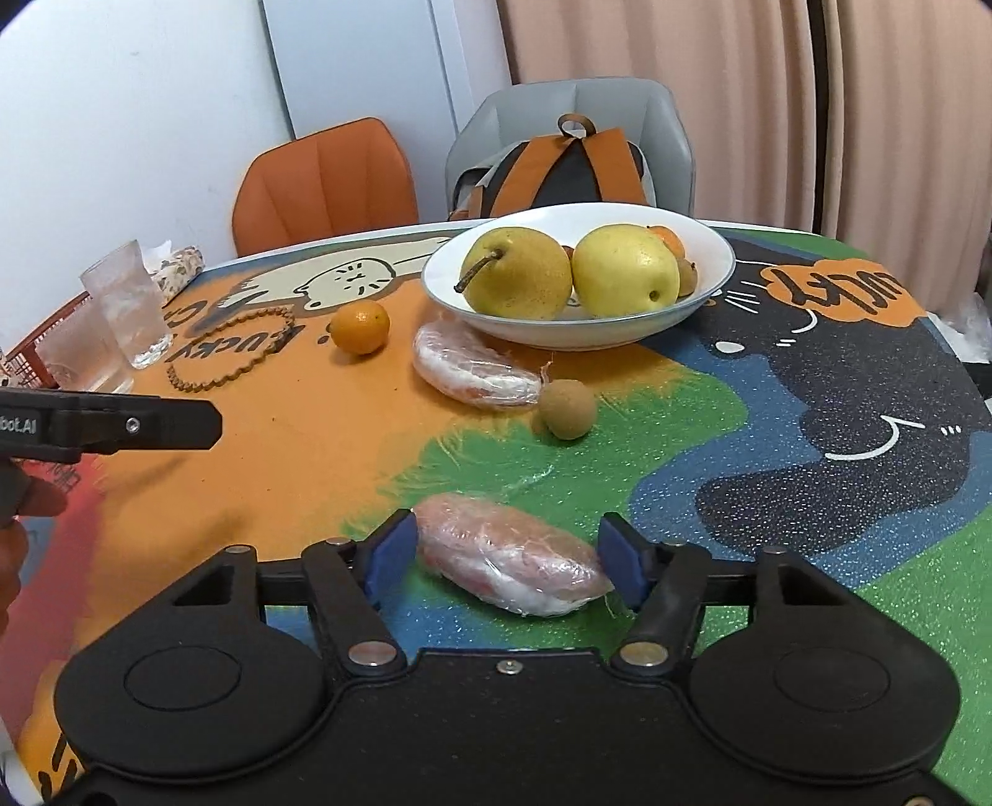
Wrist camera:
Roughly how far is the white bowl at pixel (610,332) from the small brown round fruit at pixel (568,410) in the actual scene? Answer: about 2.0 inches
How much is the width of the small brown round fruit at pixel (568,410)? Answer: about 1.1 inches
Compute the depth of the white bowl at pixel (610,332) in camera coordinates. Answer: about 8.9 inches
